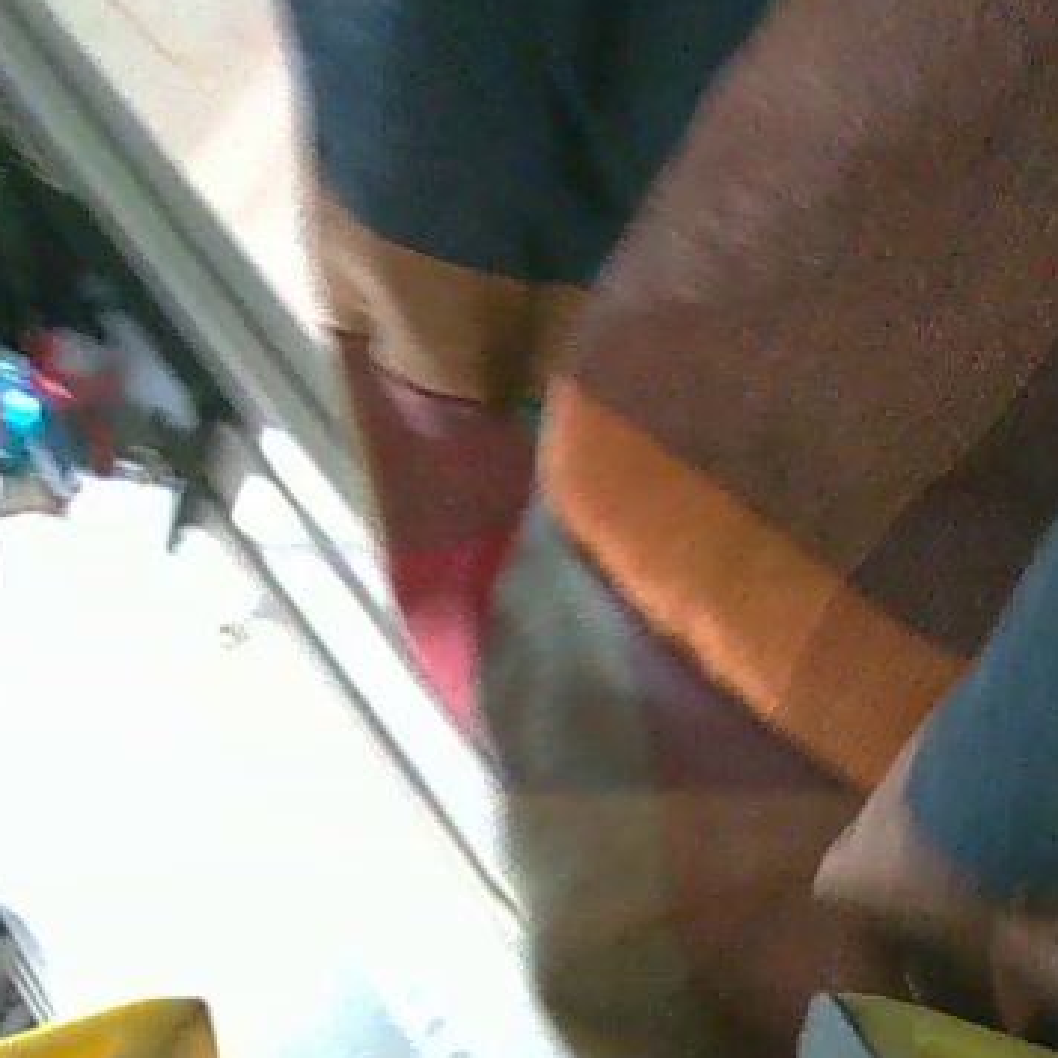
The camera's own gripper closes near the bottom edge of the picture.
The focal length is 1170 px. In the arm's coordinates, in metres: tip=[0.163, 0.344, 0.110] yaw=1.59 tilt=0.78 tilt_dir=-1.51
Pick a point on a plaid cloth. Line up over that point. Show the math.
Plaid cloth: at (693, 589)
Going straight down, the gripper lands at: (1047, 633)
Error right in the picture ~ -0.031 m
Error up in the picture ~ 0.009 m
Picture right, in the arm's axes = (cos(yaw), sin(yaw)) = (cos(1.59), sin(1.59)) = (-0.019, 1.000)
Picture up, in the arm's axes = (-sin(yaw), cos(yaw)) = (-1.000, -0.019)
Move = error right * picture right + error up * picture up = -0.031 * (-0.019, 1.000) + 0.009 * (-1.000, -0.019) = (-0.008, -0.031) m
New position = tip + move = (0.163, 0.344) + (-0.008, -0.031) = (0.155, 0.313) m
Distance to move = sqrt((-0.008)**2 + (-0.031)**2) = 0.032 m
Lined up before the move (within 0.02 m)? 0.032 >= 0.02, so no
